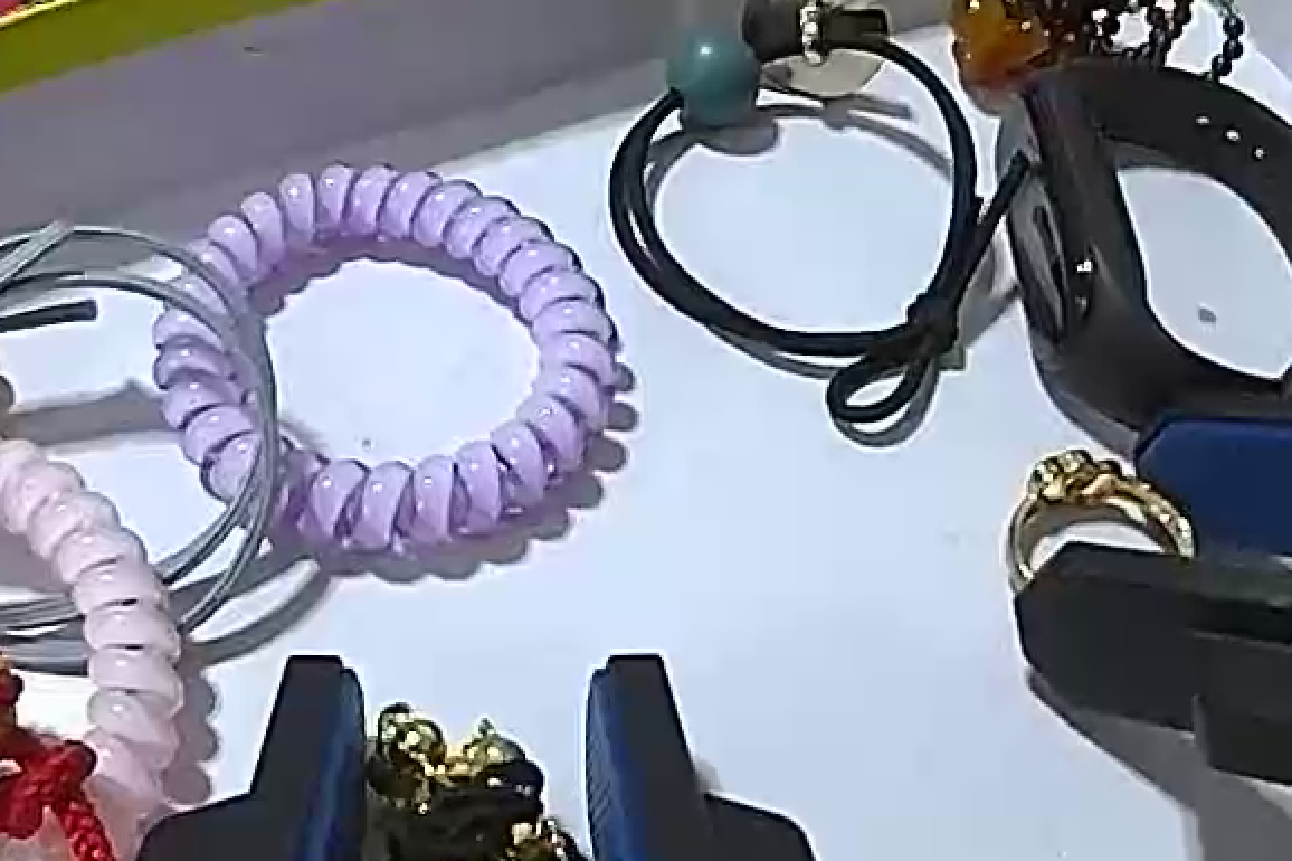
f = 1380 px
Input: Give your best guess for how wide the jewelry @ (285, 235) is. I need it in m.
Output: 0.048
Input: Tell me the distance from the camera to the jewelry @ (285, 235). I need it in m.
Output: 0.165
